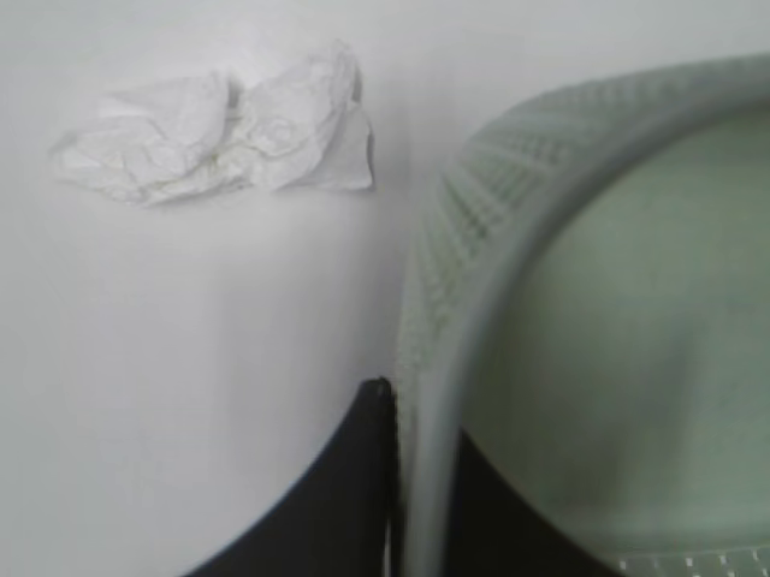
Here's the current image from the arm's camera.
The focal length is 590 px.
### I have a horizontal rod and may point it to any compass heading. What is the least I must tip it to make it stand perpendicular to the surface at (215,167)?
around 52°

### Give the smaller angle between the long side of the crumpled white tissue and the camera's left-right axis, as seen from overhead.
around 4°

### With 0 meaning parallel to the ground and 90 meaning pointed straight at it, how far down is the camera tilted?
around 75°

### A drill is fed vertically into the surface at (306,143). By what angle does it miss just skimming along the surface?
around 35°

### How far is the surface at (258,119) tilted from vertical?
around 61°

